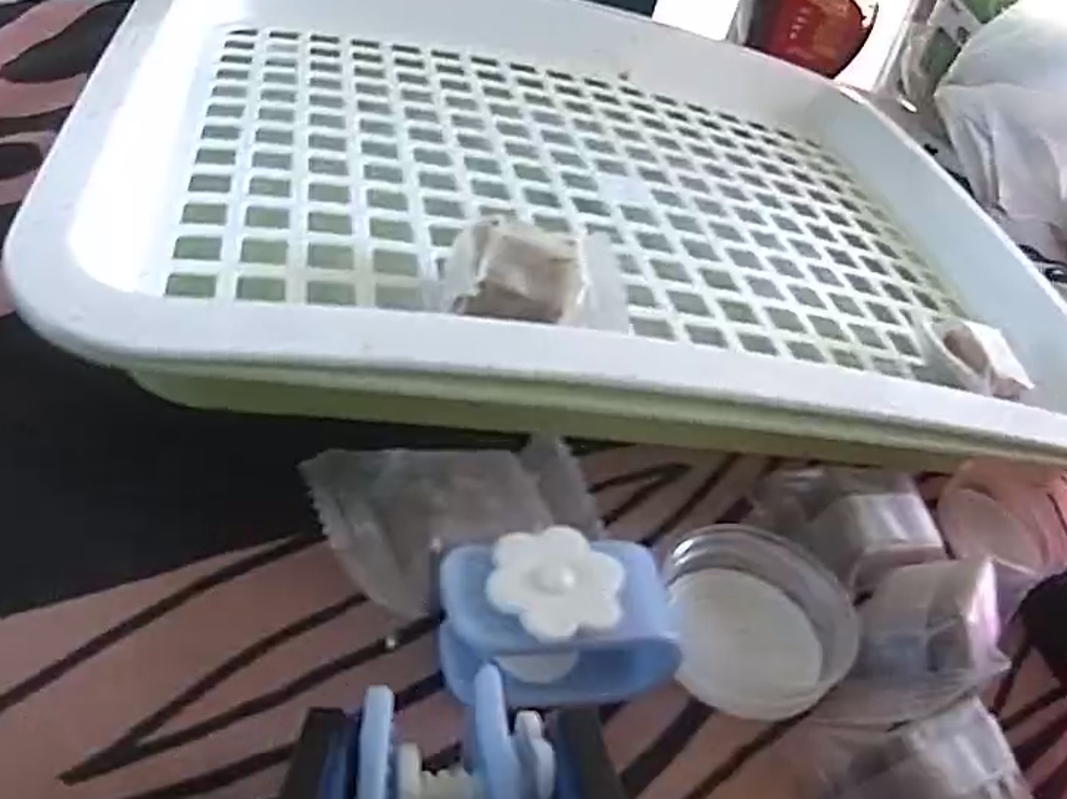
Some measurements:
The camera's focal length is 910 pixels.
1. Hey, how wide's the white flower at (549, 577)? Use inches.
0.9in
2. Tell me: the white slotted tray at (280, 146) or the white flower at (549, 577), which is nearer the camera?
the white flower
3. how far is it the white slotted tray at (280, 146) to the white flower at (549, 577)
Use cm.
16.6cm
